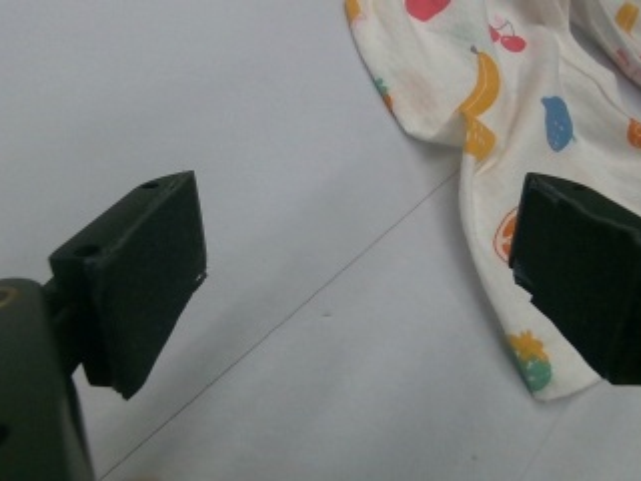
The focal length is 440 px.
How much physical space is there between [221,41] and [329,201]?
91 mm

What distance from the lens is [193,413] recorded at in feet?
0.409

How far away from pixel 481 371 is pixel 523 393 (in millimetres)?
17

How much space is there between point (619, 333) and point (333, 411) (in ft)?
0.277

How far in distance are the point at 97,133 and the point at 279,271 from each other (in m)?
0.084

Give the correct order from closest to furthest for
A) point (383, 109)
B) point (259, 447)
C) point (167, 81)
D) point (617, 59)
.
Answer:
point (259, 447), point (167, 81), point (383, 109), point (617, 59)

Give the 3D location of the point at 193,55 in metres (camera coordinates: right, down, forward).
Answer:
(-0.054, -0.079, 0.185)

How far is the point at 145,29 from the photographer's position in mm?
184

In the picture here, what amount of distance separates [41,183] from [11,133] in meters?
0.023

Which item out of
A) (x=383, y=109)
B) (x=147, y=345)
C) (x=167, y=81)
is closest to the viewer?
(x=147, y=345)

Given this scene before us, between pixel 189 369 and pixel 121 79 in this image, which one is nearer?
pixel 189 369

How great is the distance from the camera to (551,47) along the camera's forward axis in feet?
0.814

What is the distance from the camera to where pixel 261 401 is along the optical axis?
130mm

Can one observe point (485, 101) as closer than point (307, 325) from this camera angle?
No

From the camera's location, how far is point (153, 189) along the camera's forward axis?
88 mm

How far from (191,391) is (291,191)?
0.079 m

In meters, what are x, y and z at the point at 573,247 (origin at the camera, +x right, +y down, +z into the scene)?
(0.051, 0.001, 0.086)

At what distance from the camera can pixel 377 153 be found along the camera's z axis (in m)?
0.185

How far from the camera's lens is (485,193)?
189 millimetres

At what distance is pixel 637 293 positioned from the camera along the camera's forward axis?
7.2 centimetres

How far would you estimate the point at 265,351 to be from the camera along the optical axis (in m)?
0.137

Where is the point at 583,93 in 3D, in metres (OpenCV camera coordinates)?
(0.147, -0.082, 0.239)

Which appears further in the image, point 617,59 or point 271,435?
point 617,59
